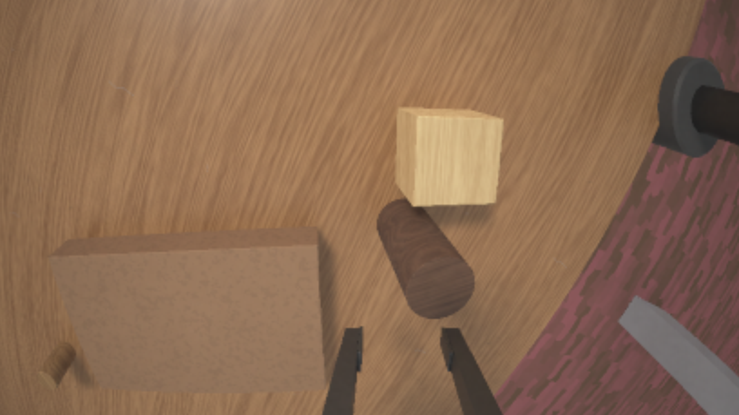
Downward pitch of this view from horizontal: 69 degrees
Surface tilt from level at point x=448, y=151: 0 degrees
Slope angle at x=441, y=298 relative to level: 0 degrees
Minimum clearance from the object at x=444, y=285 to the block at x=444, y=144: 1.1 centimeters
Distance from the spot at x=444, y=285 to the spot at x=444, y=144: 7.1 centimeters
